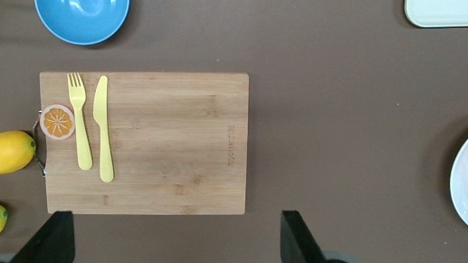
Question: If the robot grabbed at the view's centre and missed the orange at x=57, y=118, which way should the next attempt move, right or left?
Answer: left

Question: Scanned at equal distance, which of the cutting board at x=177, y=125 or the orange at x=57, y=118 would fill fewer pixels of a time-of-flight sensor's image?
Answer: the orange

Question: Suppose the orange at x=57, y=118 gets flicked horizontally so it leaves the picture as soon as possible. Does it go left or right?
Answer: left

